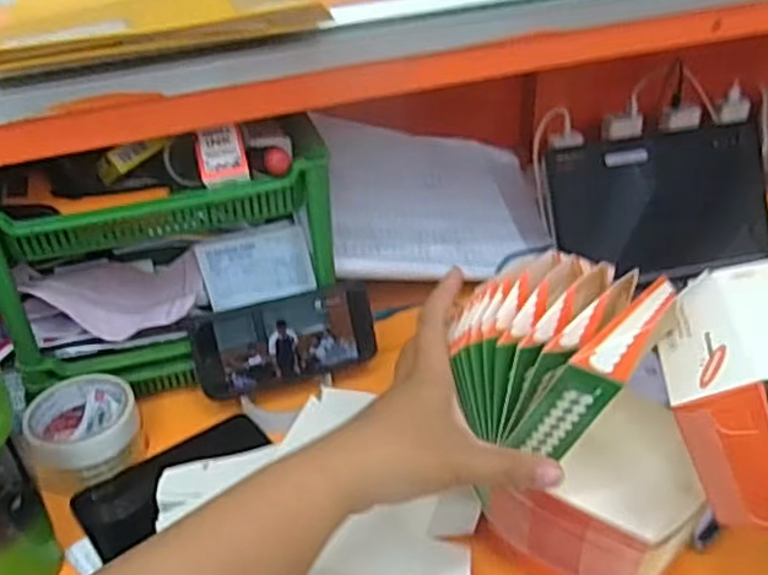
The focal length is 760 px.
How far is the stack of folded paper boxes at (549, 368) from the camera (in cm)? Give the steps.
Edge pixels: (602, 262), (476, 437)
Real size ≈ 13.5 cm
Apparent size = √((602 - 476)² + (437 - 262)²) = 216 px
Distance = focal length · real size / apparent size = 760 · 13.5 / 216 = 47.5 cm
